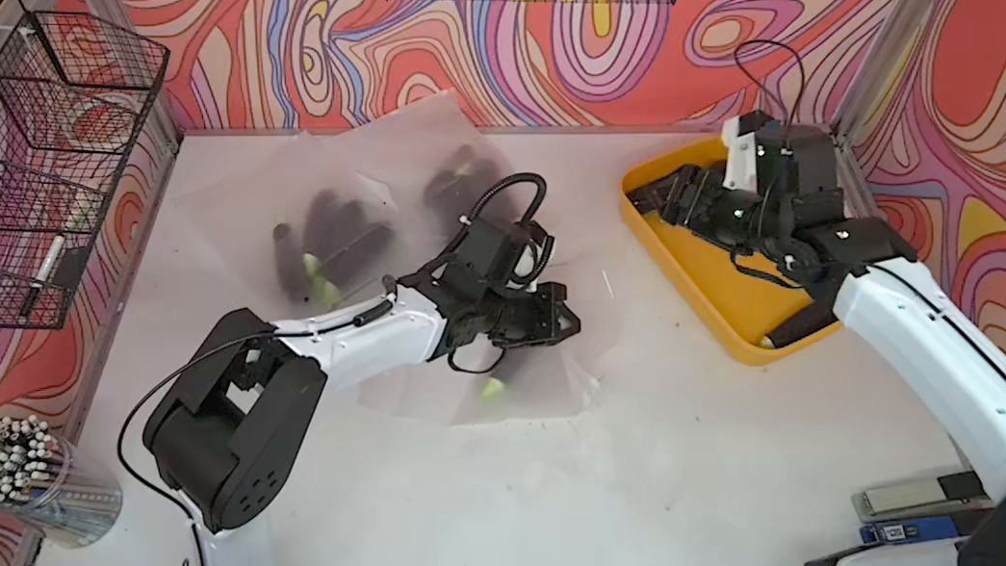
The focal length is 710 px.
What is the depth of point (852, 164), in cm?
124.3
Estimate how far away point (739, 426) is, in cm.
91.2
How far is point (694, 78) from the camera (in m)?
1.180
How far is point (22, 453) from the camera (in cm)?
69.2
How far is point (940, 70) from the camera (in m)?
1.036
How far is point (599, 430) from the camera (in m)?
0.895
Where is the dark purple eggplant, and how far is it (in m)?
(288, 268), 1.019 m
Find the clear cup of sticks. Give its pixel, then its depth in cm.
(23, 466), 69.3 cm
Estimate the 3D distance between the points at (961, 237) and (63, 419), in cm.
125.6
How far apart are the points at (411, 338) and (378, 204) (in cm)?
50.5
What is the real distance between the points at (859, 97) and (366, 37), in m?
0.833
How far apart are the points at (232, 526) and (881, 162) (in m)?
1.125
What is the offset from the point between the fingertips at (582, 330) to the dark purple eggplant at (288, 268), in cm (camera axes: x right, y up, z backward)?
-40.4, 6.3, -14.7
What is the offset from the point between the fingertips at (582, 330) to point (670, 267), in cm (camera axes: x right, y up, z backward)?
13.5, 6.9, -9.6
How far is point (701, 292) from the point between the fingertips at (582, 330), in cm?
18.4
